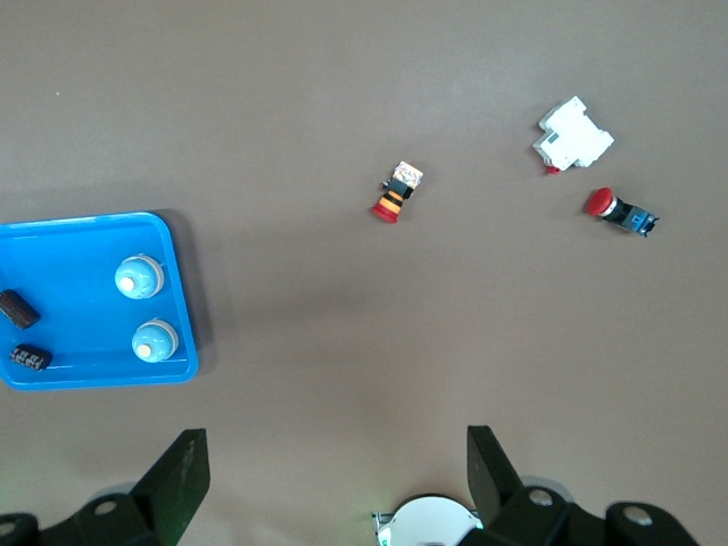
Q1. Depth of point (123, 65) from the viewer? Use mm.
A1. ~575 mm

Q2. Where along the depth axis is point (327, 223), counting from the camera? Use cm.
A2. ~61.2 cm

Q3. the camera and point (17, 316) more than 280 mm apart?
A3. yes

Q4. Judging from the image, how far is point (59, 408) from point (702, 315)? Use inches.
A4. ~39.7 in

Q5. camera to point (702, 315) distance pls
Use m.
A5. ~0.606 m

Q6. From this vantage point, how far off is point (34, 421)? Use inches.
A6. ~29.5 in

